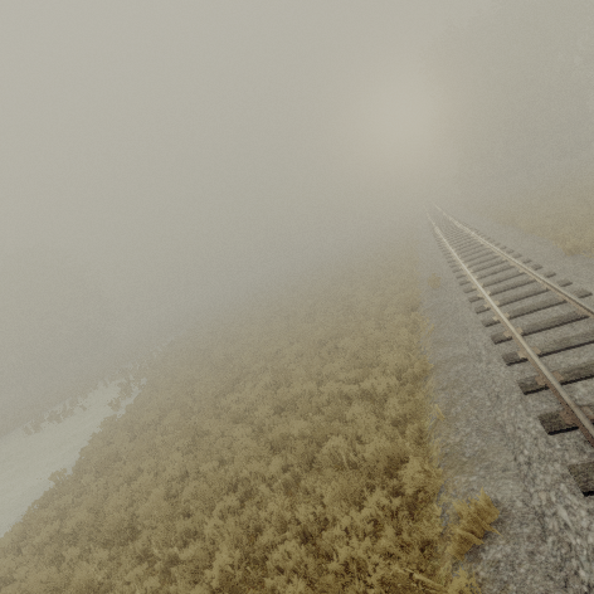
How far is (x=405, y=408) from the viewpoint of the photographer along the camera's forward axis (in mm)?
8972

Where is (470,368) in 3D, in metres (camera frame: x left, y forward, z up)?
(-3.88, 9.20, -1.58)

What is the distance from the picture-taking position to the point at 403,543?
6.18 meters

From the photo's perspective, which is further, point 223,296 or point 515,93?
point 223,296

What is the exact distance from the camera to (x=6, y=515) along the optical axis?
14965 mm

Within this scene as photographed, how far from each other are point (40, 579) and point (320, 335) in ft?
39.9

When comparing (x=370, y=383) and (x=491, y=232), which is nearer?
(x=370, y=383)

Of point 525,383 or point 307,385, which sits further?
point 307,385

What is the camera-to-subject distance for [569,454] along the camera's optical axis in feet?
18.0

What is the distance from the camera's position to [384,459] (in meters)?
7.40

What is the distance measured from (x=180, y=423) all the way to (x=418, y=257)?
55.5 feet

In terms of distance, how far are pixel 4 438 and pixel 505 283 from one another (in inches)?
1360

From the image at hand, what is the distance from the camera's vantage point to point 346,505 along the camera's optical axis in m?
6.99

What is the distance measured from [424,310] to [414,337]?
2.35 meters

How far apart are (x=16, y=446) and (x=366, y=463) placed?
27.8 meters

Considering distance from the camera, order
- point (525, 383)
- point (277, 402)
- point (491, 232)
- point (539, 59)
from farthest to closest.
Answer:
1. point (539, 59)
2. point (491, 232)
3. point (277, 402)
4. point (525, 383)

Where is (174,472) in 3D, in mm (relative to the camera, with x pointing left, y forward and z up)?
(3254, 10880, -4632)

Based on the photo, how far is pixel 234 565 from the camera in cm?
670

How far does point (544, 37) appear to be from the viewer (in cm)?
3320

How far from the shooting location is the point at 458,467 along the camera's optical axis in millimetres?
6467

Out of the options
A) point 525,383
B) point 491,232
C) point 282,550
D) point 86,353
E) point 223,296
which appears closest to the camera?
point 282,550

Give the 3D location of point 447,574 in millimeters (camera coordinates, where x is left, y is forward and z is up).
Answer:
(-1816, 5089, -3345)
